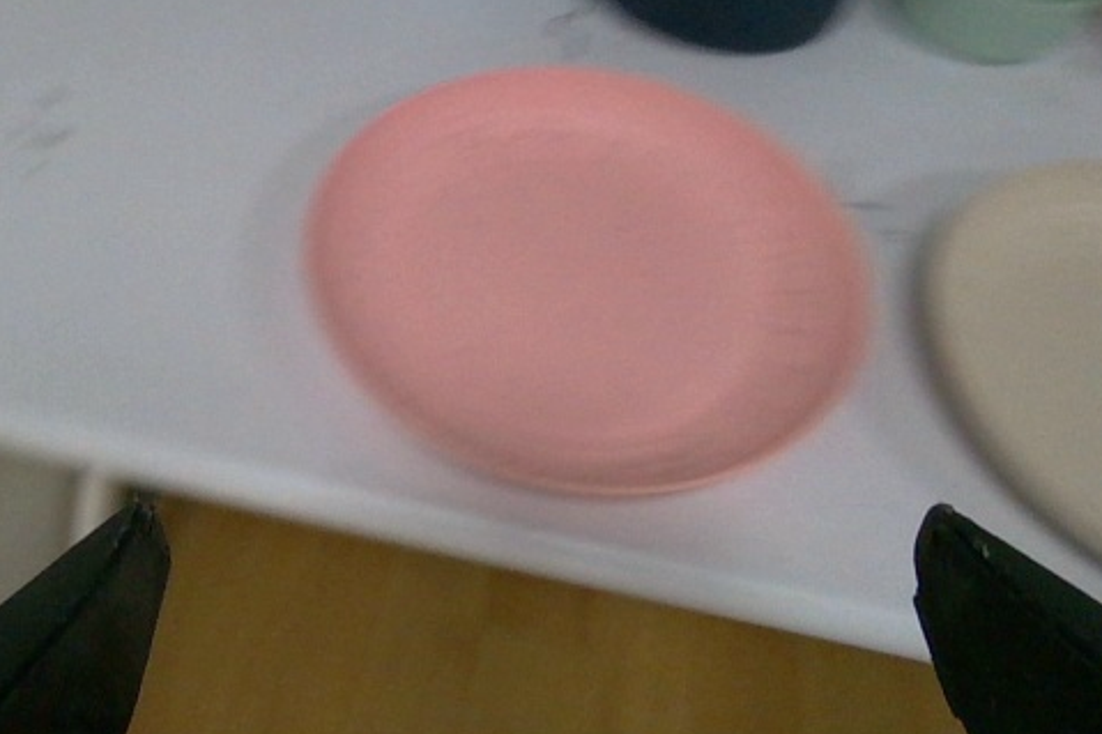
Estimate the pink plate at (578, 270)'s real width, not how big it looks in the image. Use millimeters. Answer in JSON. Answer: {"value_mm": 231}
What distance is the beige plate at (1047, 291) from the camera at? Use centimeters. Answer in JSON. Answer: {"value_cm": 41.3}
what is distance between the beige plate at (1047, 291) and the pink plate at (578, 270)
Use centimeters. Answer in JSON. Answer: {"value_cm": 21.3}
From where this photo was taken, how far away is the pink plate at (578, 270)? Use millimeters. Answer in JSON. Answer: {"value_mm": 418}
